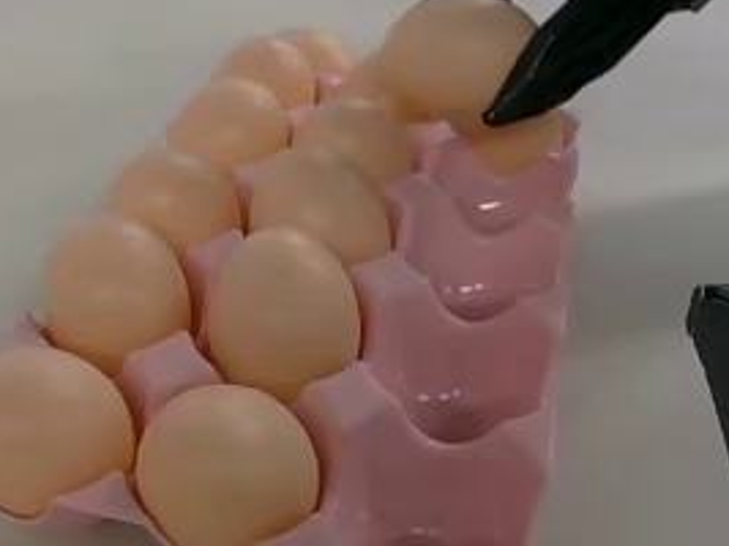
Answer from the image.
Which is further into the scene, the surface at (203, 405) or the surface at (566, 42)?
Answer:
The surface at (566, 42)
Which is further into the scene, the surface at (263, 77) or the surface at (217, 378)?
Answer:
The surface at (263, 77)
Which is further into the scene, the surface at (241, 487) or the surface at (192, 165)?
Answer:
The surface at (192, 165)
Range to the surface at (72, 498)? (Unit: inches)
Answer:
9 inches
